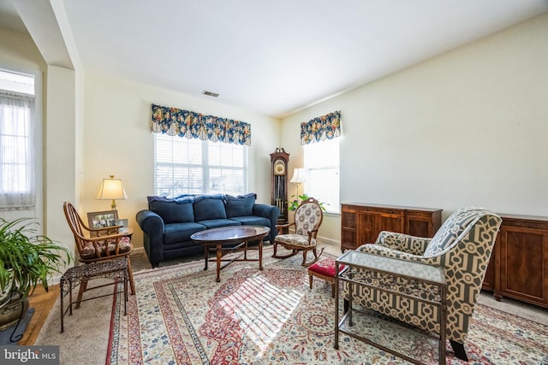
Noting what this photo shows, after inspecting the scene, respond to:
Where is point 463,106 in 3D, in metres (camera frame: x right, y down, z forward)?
(2.33, -0.94, 2.69)

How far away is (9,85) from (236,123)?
10.4 ft

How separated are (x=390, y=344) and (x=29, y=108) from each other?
427 cm

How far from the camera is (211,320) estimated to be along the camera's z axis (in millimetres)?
1842

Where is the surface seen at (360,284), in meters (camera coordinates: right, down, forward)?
(0.57, 0.66, 1.43)

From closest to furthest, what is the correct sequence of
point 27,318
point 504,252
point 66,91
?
1. point 27,318
2. point 504,252
3. point 66,91

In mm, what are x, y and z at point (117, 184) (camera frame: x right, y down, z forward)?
(-2325, 25, 3254)

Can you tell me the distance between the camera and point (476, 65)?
2588 millimetres

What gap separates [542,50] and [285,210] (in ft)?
13.8

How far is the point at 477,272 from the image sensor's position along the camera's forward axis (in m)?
1.33

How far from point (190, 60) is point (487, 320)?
4.24m

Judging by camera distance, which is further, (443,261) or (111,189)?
(111,189)

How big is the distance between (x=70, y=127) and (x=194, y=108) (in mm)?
2057

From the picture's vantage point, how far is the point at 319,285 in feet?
7.93

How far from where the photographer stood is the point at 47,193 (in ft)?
8.36

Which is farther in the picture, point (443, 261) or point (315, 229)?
point (315, 229)

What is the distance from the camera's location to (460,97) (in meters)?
2.72

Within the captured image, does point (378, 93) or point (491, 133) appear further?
point (378, 93)

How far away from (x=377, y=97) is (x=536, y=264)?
275 centimetres

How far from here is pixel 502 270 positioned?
214 centimetres

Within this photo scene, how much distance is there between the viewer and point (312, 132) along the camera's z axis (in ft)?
14.8

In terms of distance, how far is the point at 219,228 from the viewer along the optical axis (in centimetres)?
323

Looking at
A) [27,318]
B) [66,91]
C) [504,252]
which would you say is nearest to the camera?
[27,318]
